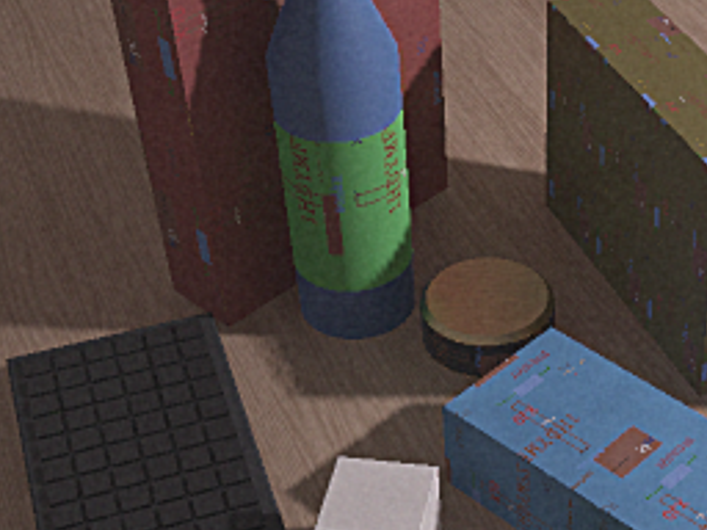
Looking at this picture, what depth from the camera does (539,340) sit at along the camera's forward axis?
2.786 ft

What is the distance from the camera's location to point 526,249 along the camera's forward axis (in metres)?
1.017

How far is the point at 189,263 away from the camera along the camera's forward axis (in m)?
0.972

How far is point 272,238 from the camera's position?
96.9cm

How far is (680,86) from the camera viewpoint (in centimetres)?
86.6

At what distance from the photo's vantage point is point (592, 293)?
97.4 centimetres

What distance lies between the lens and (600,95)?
914 mm
